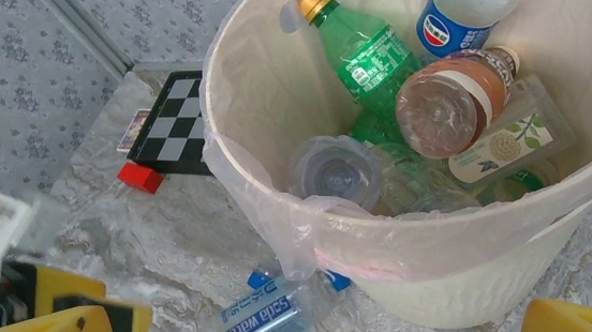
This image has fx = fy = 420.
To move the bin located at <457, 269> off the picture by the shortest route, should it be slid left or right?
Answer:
right
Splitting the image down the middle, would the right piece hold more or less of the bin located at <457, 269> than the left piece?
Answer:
more
